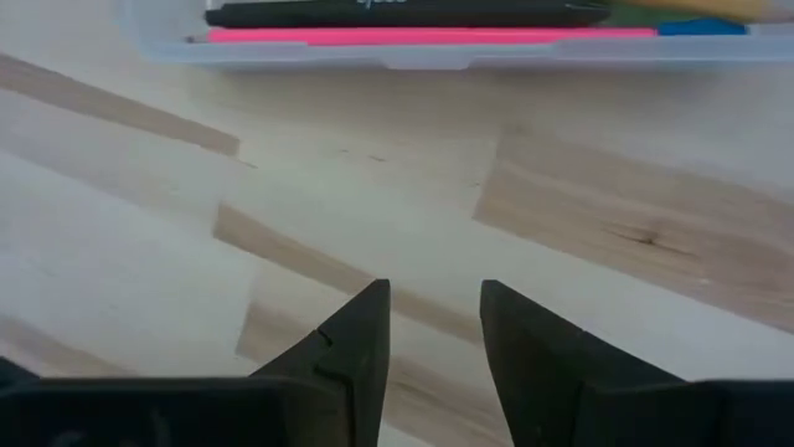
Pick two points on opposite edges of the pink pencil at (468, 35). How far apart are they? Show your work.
True span ≈ 16.4 cm
Opposite edges: (207, 37), (655, 34)
Span in pixels = sqrt((655 - 207)^2 + (37 - 34)^2) = 448 px
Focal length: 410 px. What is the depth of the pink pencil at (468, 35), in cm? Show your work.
Distance = focal length * true span / span in pixels = 410 * 16.4 / 448 = 15.0 cm
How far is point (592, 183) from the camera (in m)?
0.140
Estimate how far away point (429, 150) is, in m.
0.151
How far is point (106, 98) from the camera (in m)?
0.179
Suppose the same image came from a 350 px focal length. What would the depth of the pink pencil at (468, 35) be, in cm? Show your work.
Distance = focal length * true span / span in pixels = 350 * 16.4 / 448 = 12.8 cm
